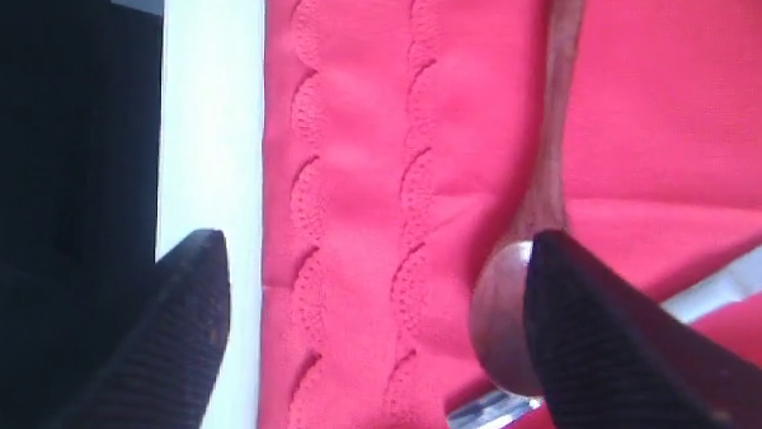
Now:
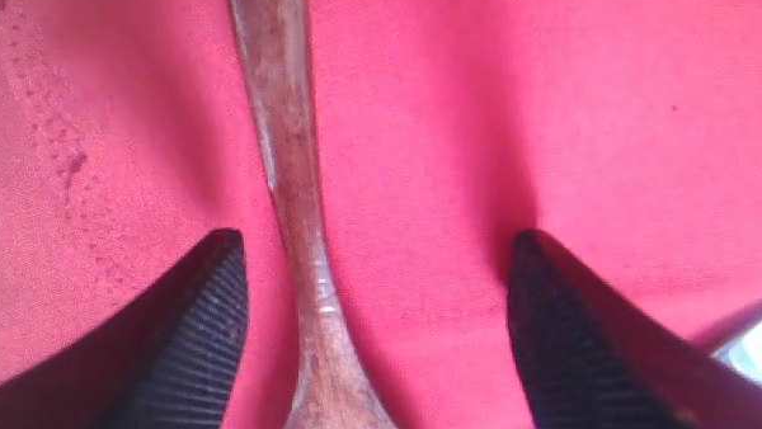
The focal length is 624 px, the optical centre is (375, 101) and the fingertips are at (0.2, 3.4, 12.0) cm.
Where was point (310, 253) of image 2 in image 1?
[557, 124]
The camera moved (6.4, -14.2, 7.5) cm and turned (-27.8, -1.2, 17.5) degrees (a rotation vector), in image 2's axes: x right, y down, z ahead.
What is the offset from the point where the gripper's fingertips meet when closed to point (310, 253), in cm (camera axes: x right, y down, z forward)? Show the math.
In image 1: (557, 124)
Lens distortion: small
With the camera's turn undone = (557, 124) rotated by (27.8, 1.2, -17.5) degrees = (544, -265)
Disparity in y = -265 - 253 = -518 px
Pixels from centre = -265 - 101 = -366 px
Depth = (focal length * move down - pixels from centre * move ahead) / disparity = (624 * (-14.2) - (-366) * 7.5) / (-518) = (-8860.8 - (-2745)) / (-518) = -6115.8 / (-518) = 11.8 cm
Right of the camera = (x - centre x) * depth / focal length = (310 - 375) * 11.8 / 624 = -1.2 cm
Down from the camera = (y - centre y) * depth / focal length = (253 - 101) * 11.8 / 624 = 2.9 cm
From the fingertips = (right, down, depth) - fingertips = (-1.2, 2.9, 11.8) - (0.2, 3.4, 12.0) = (-1.4, -0.5, -0.2) cm
Would the fingertips close on that exact spot? yes
